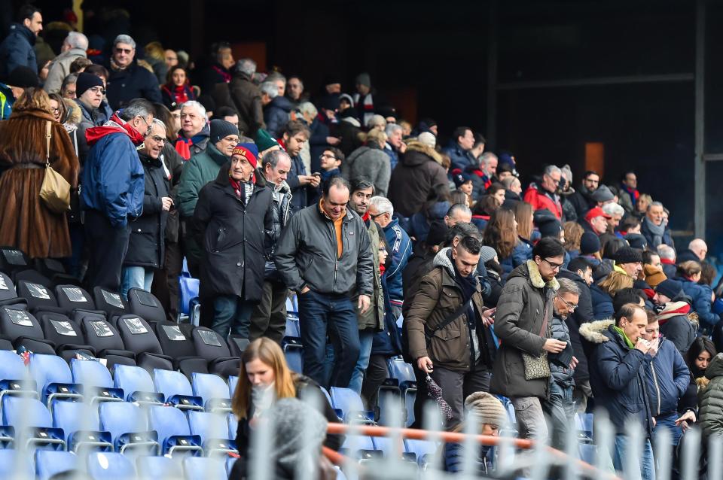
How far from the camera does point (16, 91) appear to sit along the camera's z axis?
2175 centimetres

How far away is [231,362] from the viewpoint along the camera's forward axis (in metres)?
16.8

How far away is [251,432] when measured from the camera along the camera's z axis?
35.1 ft

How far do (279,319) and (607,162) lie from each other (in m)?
18.4

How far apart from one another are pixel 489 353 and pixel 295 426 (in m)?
8.23

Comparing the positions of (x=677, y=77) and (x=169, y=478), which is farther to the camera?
(x=677, y=77)

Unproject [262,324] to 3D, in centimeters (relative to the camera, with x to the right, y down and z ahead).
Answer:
(-68, 58, 1814)

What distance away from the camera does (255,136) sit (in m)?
24.6

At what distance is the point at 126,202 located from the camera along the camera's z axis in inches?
679

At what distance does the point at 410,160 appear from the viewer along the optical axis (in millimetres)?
25469

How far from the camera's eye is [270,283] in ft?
59.6

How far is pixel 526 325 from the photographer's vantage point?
16734 millimetres

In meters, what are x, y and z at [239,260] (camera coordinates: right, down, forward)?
(-0.82, 0.14, 17.67)

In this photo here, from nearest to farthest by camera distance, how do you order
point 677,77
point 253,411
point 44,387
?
1. point 253,411
2. point 44,387
3. point 677,77

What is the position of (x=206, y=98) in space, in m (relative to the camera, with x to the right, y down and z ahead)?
(-1.57, -1.43, 26.83)

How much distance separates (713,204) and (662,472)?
85.5 ft

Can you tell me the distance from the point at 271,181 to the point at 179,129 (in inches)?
140

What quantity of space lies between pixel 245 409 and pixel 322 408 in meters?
0.38

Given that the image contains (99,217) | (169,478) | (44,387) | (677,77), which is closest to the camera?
(169,478)

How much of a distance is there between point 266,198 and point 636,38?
63.2ft

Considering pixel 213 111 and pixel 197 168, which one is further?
pixel 213 111

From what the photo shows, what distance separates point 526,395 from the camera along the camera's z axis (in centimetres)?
1639

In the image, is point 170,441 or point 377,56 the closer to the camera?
point 170,441
